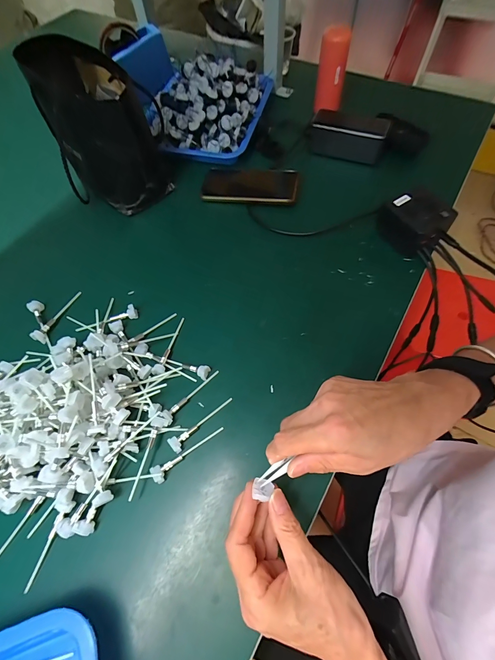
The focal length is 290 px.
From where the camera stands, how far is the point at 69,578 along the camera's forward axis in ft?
0.863

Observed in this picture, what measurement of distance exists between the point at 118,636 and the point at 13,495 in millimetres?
170

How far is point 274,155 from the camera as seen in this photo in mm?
583

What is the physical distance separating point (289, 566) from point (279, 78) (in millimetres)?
870

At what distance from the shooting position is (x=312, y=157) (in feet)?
1.928

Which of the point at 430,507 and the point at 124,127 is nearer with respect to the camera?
the point at 430,507

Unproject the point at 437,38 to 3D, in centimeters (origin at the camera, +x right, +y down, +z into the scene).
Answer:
(105.6, -158.7, 174.3)

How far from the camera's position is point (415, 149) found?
0.594 m

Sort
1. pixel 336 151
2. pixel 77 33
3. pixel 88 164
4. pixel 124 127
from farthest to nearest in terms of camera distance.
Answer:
pixel 77 33, pixel 336 151, pixel 88 164, pixel 124 127

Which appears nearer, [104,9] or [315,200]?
[315,200]

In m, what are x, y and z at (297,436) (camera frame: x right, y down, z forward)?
(0.037, 0.082, 0.208)

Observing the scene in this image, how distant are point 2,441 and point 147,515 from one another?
16.3 centimetres

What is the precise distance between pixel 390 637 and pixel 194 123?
0.731m

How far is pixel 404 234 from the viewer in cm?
43.6

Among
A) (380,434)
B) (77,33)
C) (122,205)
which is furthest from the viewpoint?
(77,33)

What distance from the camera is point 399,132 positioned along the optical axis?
59.6cm

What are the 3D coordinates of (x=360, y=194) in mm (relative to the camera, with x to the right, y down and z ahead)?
(247, -285, 657)

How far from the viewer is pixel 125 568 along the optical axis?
0.264 meters

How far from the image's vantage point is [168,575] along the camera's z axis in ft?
0.859

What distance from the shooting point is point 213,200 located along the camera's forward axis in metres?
0.525

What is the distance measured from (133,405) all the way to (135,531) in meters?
0.131

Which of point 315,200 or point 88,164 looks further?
point 315,200

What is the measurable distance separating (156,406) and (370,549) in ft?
1.182
